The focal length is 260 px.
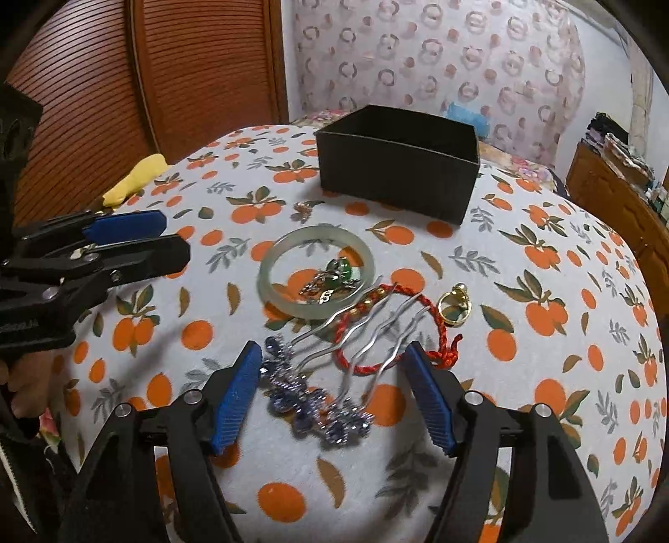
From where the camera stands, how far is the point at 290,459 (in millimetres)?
93

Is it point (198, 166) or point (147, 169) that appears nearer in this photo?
point (198, 166)

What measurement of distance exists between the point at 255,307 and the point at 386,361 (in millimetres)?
80

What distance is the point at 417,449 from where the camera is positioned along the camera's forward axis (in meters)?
0.095

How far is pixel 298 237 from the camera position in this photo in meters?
0.179

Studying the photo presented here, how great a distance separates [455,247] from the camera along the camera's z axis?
174 mm

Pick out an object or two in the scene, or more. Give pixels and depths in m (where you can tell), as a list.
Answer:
- gold ring (454,307)
- red braided cord bracelet (435,330)
- small green-stoned charm (341,270): 0.152 m
- pale green jade bangle (276,267)

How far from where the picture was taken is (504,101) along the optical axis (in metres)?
1.236

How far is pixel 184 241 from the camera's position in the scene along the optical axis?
10.6 cm

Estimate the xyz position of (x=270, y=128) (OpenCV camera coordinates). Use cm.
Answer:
(-10.4, -25.5, 36.5)

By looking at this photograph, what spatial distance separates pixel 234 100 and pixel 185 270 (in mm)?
1093

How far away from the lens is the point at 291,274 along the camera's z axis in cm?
16.3

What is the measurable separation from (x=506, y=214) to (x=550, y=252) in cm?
5.8

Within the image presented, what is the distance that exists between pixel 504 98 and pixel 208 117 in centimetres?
195.4

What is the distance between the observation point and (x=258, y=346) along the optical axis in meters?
0.114

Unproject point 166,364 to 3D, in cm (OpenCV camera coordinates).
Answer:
(-9.7, 4.8, 12.1)

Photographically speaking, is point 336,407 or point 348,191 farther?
point 348,191

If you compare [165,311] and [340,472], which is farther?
[165,311]
